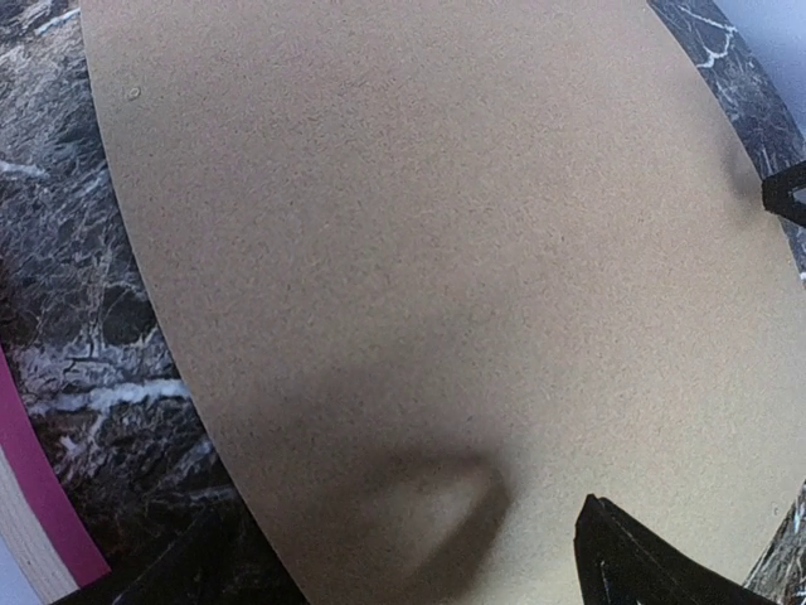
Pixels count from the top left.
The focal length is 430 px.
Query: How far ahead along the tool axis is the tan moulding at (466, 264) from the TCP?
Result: 5.6 cm.
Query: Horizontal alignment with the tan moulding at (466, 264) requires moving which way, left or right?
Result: Right.
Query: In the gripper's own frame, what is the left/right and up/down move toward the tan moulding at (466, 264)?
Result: 1.9 cm right / 4.7 cm up.
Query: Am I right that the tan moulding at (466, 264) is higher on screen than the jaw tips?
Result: Yes.
